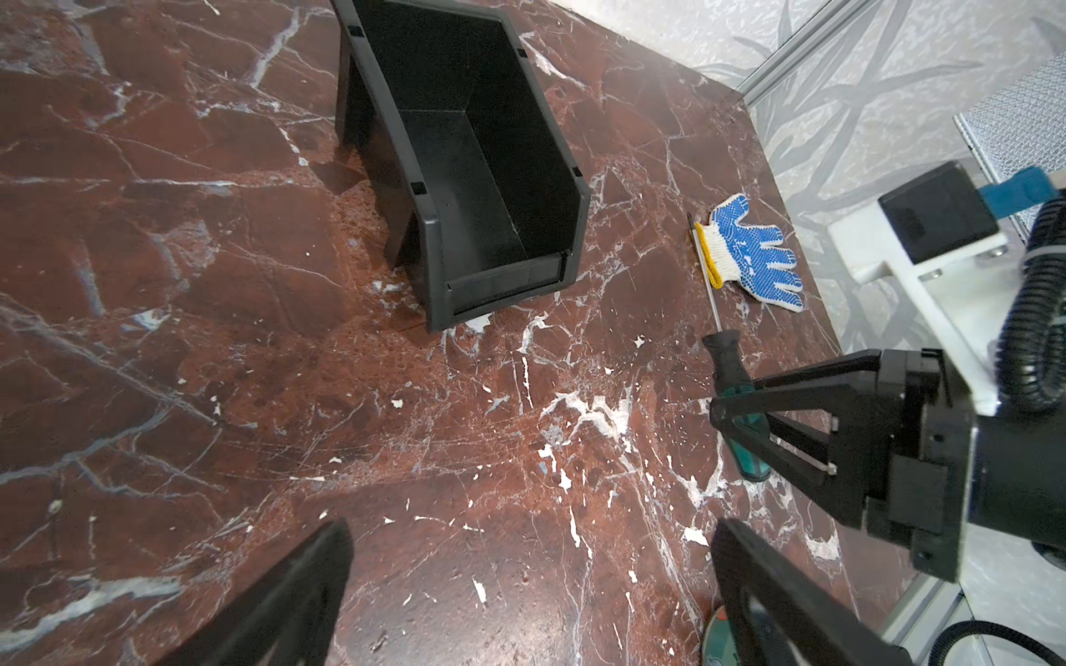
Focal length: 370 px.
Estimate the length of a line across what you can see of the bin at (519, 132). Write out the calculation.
Actual span: about 12.8 cm
Edges: (369, 176), (547, 102)
Apparent span = sqrt((547 - 369)^2 + (176 - 102)^2) = 193 px
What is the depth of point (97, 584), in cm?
15.1
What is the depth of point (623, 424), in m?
0.306
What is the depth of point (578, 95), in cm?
41.1
